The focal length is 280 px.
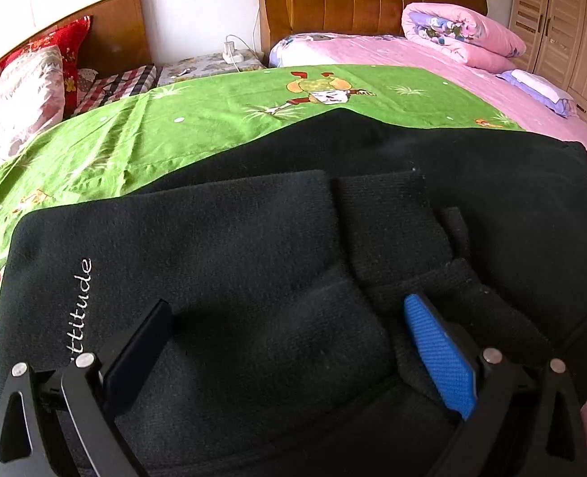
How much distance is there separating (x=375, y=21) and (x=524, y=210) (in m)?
1.54

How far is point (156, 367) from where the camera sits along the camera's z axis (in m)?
0.10

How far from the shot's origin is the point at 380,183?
0.13 metres

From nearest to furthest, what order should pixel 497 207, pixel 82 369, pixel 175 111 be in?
pixel 82 369, pixel 497 207, pixel 175 111

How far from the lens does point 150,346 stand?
0.279ft

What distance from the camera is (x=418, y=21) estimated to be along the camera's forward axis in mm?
1037

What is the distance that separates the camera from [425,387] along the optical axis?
8.9 centimetres

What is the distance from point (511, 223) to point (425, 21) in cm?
147.7

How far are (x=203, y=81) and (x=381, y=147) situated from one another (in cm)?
31.6

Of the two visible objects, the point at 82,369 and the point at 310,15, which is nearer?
the point at 82,369

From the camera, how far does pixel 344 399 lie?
3.55 inches

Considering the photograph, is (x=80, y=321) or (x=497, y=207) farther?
(x=497, y=207)

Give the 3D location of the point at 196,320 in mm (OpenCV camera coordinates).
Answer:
(-39, 34, 104)

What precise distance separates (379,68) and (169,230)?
50.1cm

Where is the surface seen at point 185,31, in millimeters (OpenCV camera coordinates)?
(-550, -1054, 1052)

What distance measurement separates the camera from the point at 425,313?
9.2cm

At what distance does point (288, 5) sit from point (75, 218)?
143.9cm

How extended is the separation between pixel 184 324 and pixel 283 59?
120.7 cm

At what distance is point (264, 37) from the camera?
3.808 ft

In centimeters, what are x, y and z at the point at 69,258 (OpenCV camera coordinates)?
(-11.6, 1.2, 11.0)

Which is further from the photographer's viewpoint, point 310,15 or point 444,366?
point 310,15

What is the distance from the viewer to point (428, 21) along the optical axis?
0.98 metres

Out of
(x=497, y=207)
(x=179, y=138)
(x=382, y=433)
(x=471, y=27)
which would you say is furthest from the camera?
(x=471, y=27)
